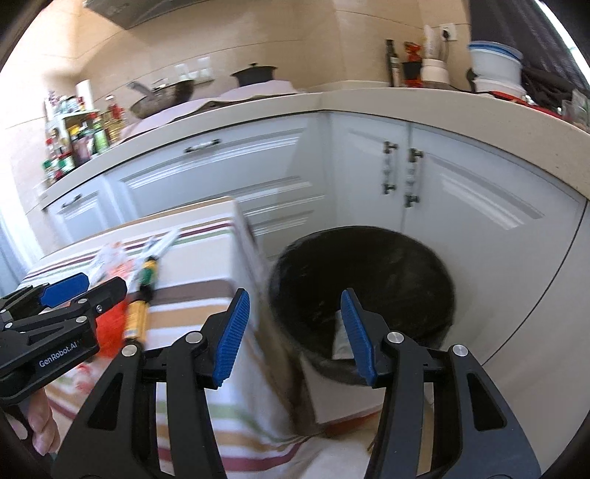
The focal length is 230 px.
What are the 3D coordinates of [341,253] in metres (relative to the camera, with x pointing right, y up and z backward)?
(0.085, -0.030, -0.419)

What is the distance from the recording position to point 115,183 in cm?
59.5

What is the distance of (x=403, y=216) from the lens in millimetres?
464

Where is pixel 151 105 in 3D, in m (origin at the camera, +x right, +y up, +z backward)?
(-0.565, 0.517, -0.642)

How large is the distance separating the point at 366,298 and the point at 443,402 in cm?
39.1

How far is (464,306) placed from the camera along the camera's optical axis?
1.024 feet

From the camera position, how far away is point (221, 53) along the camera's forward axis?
862 millimetres

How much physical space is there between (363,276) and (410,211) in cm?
17.1

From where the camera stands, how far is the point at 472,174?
25.1 cm

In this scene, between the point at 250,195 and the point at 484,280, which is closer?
the point at 484,280

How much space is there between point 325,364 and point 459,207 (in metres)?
0.310

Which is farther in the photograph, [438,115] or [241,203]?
[241,203]

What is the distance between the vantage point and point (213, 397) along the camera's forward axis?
127 mm

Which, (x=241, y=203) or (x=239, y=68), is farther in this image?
(x=239, y=68)

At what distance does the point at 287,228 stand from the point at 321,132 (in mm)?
386

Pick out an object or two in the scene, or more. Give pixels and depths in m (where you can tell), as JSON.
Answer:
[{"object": "bin", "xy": [365, 272], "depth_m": 0.424}, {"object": "wok", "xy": [162, 95], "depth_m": 0.637}, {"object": "beige counter", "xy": [368, 100], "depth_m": 0.405}, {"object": "spice rack", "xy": [74, 136]}, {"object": "bottle", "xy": [141, 299], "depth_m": 0.198}, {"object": "black pot", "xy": [254, 75], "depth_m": 0.752}]

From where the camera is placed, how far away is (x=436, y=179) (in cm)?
33.4

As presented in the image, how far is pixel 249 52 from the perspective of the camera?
2.936 ft
